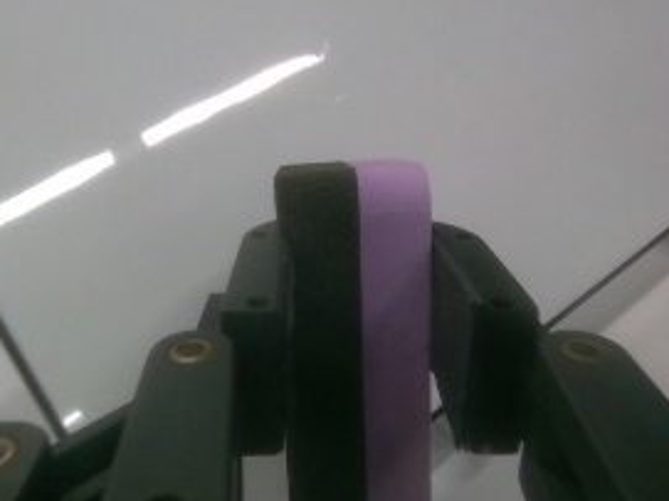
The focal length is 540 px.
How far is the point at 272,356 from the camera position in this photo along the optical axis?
2.91 inches

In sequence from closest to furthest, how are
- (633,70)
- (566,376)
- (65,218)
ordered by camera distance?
(566,376), (65,218), (633,70)

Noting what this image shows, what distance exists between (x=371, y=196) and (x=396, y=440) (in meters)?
0.043

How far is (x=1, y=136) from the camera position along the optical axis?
0.531 ft

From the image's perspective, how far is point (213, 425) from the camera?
0.056 m

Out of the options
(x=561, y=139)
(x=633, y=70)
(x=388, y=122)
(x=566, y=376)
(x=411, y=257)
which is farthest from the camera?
(x=633, y=70)

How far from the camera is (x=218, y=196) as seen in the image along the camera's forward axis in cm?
18.6

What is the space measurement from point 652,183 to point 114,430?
0.269 metres

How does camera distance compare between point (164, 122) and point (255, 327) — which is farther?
point (164, 122)

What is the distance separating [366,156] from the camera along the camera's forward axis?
0.208m

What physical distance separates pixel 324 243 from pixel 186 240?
10.5 cm

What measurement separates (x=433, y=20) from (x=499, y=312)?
187 millimetres

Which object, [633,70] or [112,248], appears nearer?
[112,248]

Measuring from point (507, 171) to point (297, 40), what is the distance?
0.103 metres

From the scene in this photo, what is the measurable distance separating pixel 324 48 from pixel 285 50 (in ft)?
0.054

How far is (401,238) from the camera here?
89mm

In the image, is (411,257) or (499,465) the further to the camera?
(499,465)

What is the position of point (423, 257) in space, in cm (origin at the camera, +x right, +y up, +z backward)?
(1.5, -0.1, -9.2)

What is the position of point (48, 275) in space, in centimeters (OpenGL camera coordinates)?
(-9.0, -0.8, -16.4)

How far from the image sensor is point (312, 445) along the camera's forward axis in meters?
0.094

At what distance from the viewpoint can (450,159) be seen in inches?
8.70

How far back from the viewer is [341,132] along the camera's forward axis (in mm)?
205

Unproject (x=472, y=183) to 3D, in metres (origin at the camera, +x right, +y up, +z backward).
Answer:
(0.057, 0.028, -0.223)
